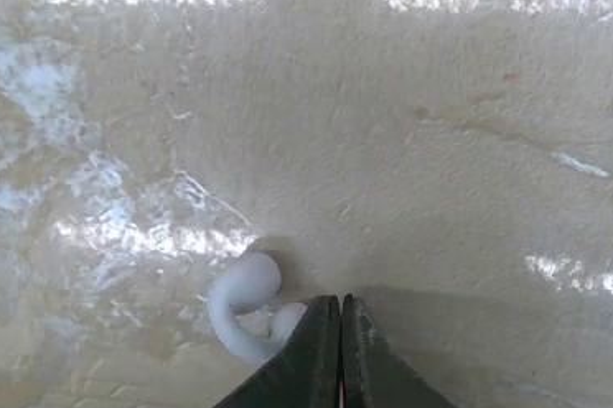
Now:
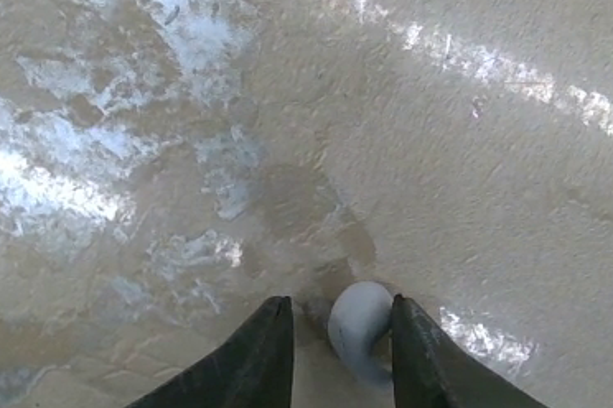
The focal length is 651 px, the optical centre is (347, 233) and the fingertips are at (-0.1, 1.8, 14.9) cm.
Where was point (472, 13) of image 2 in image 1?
out of view
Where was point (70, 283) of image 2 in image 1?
[17, 333]
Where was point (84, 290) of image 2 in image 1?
[30, 335]
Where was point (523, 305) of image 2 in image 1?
[415, 241]
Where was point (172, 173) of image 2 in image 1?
[58, 213]
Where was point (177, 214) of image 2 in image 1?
[75, 248]
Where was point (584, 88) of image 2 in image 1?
[390, 2]
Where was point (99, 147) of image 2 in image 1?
out of view
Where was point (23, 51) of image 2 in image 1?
out of view
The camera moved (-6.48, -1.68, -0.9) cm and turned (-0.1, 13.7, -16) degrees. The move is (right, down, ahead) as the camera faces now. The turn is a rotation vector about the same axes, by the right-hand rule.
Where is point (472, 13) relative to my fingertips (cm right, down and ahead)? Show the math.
In image 1: out of view, so can't triangulate
Estimated depth ≈ 14.5 cm
Right of the camera = (x − centre x) × depth ÷ focal length = (472 − 347) × 14.5 ÷ 651 = 2.8 cm
Down from the camera = (y − centre y) × depth ÷ focal length = (13 − 233) × 14.5 ÷ 651 = -4.9 cm
From the fingertips = (right, down, depth) − fingertips = (2.8, -4.9, 14.5) − (-0.1, 1.8, 14.9) = (2.9, -6.7, -0.4) cm
Would closing now pinch that exact spot? no
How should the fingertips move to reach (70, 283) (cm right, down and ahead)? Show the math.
In image 1: (17, 333)
Lens distortion: small
With the camera's turn undone = (17, 333) rotated by (0.1, -13.7, 16) degrees = (-227, 214)
Shift in x = -227 − 70 = -297 px
Pixels from centre = -227 − 347 = -574 px
Depth = (focal length × move right − pixels from centre × move ahead) ÷ shift = (651 × (-6.48) − (-574) × (-0.9)) ÷ (-297) = (-4218.48 − 516.6) ÷ (-297) = -4735.08 ÷ (-297) = 15.9 cm
Right of the camera = (x − centre x) × depth ÷ focal length = (70 − 347) × 15.9 ÷ 651 = -6.8 cm
Down from the camera = (y − centre y) × depth ÷ focal length = (283 − 233) × 15.9 ÷ 651 = 1.2 cm
From the fingertips = (right, down, depth) − fingertips = (-6.8, 1.2, 15.9) − (-0.1, 1.8, 14.9) = (-6.7, -0.6, 1.0) cm
Would closing now pinch that exact spot? no
